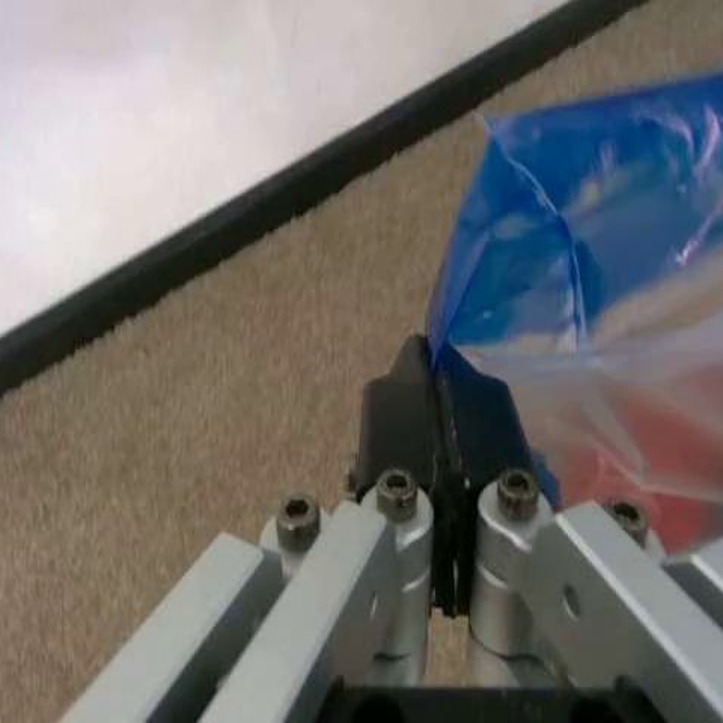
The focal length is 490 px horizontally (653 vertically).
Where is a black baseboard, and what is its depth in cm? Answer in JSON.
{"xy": [208, 240], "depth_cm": 40.9}
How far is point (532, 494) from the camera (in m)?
0.089
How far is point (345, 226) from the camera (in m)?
0.453
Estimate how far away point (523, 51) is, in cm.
46.7
